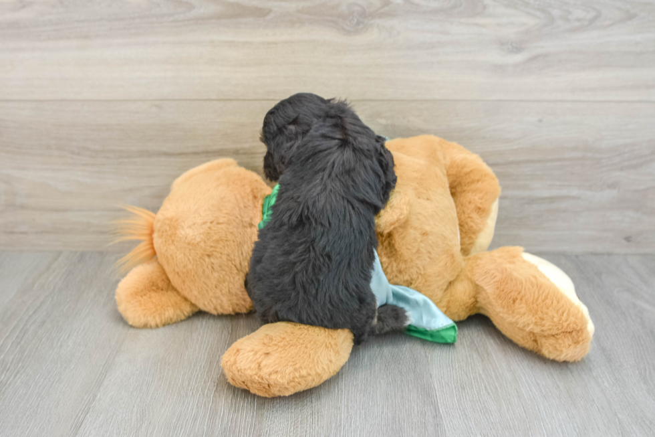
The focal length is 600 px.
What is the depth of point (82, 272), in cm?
78.0
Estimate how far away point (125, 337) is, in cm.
65.6
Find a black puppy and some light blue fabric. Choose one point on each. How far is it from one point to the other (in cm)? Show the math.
Black puppy: pixel (322, 218), depth ≈ 55.1 cm
Light blue fabric: pixel (409, 302), depth ≈ 62.4 cm
Gap in the image plane ≈ 12.6 cm
Depth gap = 62.4 - 55.1 = 7.3 cm
Distance = √(gap in the image plane² + depth gap²) = √(12.6² + 7.3²) = 14.6 cm
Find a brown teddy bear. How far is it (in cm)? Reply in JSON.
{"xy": [406, 252], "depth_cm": 61.6}
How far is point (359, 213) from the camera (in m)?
0.559
